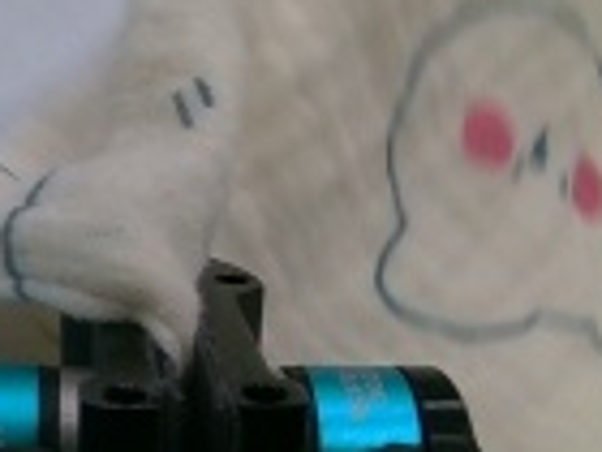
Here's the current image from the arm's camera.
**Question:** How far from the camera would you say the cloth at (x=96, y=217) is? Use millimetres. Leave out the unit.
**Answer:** 95

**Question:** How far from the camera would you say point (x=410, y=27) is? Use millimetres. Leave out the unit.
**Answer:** 142

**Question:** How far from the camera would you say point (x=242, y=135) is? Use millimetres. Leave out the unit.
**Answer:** 116

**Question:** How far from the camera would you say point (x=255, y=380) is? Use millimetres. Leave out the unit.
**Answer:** 79

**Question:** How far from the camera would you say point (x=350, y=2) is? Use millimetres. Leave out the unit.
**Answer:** 139

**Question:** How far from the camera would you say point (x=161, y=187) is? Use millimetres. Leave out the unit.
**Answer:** 99

